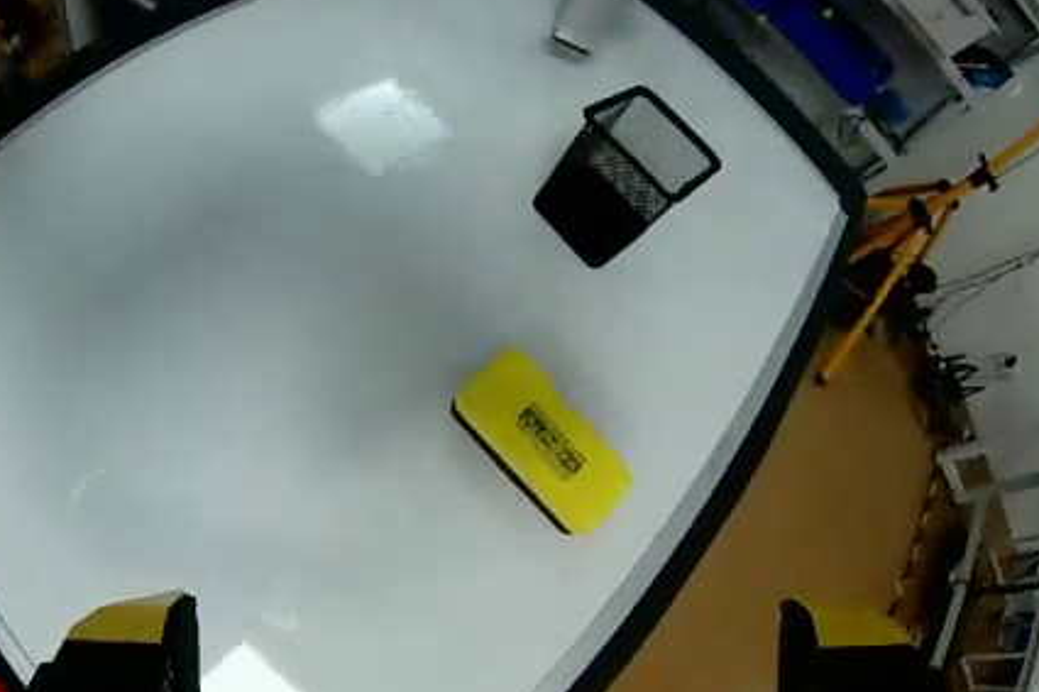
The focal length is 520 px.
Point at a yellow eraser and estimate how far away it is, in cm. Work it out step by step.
Pixel: (551, 451)
Edge pixels: (478, 371), (609, 514)
Size in the image = √((609 − 478)² + (514 − 371)²) = 194 px
Real size ≈ 10.9 cm
Distance from the camera = focal length × real size ÷ size in the image = 520 × 10.9 ÷ 194 = 29.2 cm
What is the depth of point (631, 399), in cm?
33.8
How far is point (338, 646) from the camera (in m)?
0.243
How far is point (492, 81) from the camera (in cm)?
39.0
